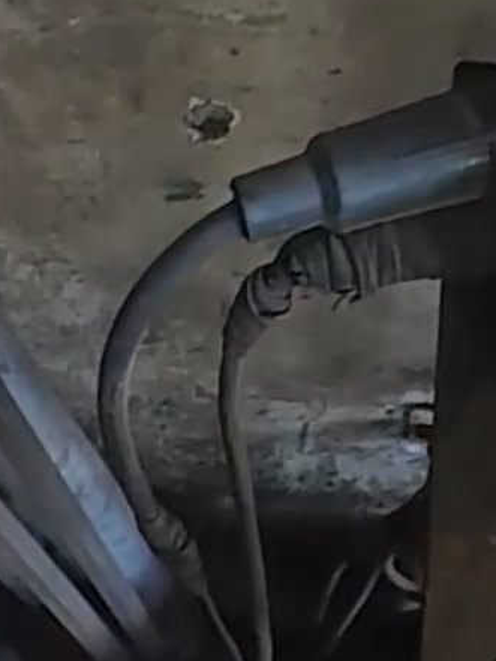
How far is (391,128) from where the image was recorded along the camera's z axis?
330 millimetres

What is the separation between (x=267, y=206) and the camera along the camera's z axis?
327 mm

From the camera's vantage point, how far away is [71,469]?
0.858m

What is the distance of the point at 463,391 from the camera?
0.384 meters

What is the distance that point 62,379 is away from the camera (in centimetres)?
92.4

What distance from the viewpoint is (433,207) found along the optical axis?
342 millimetres

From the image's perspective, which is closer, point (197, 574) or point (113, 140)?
point (197, 574)

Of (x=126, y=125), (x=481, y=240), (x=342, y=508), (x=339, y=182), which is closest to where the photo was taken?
(x=339, y=182)

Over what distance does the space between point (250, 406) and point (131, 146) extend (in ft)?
1.108

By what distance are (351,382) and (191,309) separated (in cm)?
16.4

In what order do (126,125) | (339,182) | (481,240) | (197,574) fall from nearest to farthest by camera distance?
1. (339,182)
2. (481,240)
3. (197,574)
4. (126,125)

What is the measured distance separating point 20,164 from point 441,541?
1.495 ft

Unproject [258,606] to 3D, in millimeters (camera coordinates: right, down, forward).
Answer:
(6, 156, 548)

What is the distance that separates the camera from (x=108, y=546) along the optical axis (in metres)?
0.919

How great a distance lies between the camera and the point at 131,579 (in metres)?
0.964

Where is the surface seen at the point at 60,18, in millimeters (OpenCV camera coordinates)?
(-113, -187, 589)

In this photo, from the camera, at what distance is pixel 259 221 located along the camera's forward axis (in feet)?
1.088

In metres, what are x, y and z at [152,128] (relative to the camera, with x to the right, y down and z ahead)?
(-0.064, -0.135, 0.656)

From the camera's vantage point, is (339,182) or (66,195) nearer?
(339,182)

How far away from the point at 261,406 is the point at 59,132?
0.361m

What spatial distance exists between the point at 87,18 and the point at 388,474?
0.593m

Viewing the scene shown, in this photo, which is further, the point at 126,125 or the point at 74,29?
the point at 126,125

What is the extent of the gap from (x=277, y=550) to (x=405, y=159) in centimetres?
91.7
